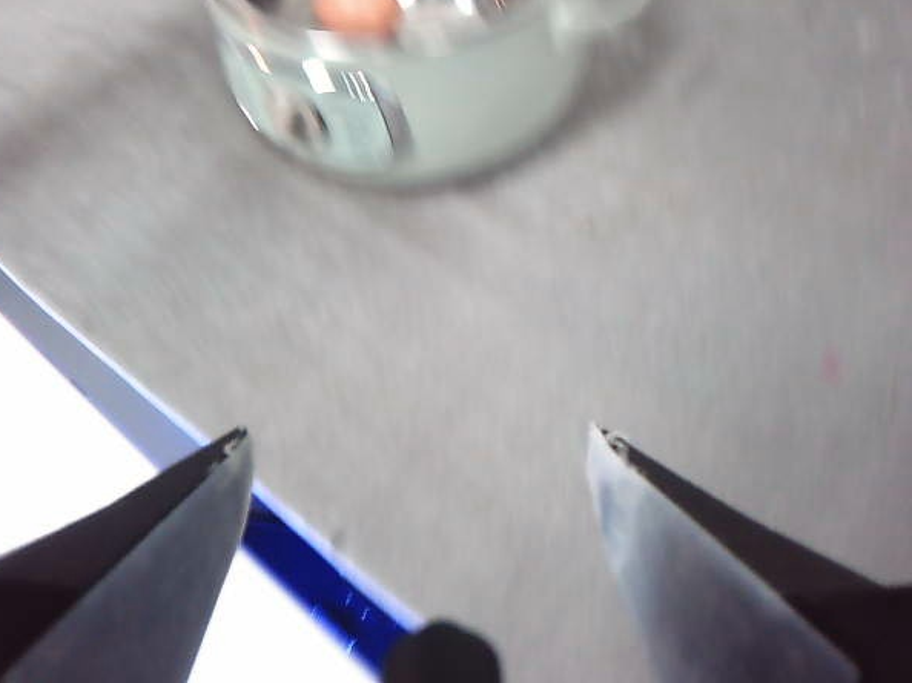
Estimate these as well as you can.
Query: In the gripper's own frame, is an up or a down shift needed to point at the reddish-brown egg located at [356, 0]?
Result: up
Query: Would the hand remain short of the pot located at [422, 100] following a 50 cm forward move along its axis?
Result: nope
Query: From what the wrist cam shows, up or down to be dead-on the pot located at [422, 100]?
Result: up
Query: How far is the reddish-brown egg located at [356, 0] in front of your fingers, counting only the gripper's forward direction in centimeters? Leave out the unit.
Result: 37.4
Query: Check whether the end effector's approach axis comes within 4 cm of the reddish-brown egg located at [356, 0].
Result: nope
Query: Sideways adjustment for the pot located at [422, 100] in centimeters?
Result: left: 0.6
